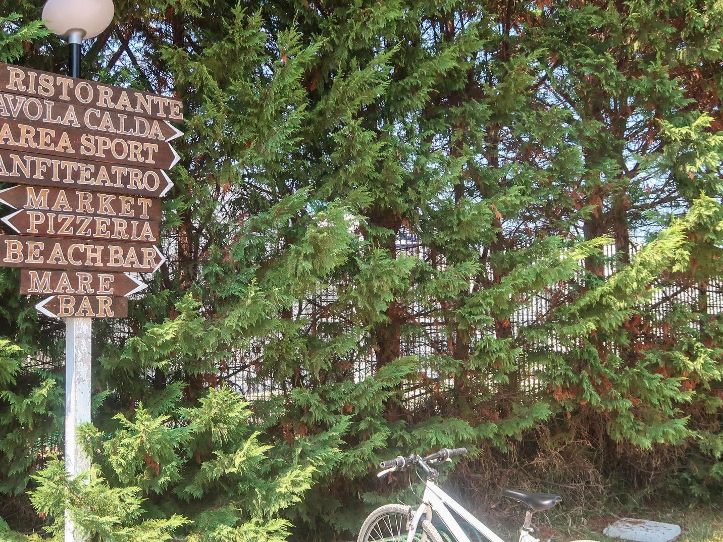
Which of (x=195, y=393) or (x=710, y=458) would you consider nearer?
(x=195, y=393)

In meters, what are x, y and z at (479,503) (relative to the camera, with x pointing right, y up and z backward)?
(1.07, -2.12, -6.10)

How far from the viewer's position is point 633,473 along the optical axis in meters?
7.01

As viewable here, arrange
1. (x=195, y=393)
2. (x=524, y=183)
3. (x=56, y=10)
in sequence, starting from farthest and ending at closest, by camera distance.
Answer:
1. (x=524, y=183)
2. (x=195, y=393)
3. (x=56, y=10)

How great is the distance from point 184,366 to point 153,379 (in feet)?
0.93

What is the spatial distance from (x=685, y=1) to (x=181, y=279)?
15.4ft

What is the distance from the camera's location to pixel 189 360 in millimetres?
4093

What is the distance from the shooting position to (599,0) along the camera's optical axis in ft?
21.4

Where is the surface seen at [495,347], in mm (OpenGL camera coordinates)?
(970, -565, -4959)

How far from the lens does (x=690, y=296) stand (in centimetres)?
648

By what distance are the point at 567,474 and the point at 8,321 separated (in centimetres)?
518

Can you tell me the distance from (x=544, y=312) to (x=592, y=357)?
0.52 meters

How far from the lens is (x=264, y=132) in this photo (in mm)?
4194

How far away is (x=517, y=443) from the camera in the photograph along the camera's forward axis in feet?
20.6

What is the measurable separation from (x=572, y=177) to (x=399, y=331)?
1979 mm

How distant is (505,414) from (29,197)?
12.9ft

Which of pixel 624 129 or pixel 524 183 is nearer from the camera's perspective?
pixel 524 183

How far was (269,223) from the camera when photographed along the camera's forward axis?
4236 mm

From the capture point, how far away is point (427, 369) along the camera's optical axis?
204 inches

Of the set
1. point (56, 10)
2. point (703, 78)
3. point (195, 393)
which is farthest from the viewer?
point (703, 78)

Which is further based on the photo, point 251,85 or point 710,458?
point 710,458

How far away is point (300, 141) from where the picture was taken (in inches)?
185

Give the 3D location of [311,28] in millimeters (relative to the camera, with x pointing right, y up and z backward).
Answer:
(-371, 1768, -5022)
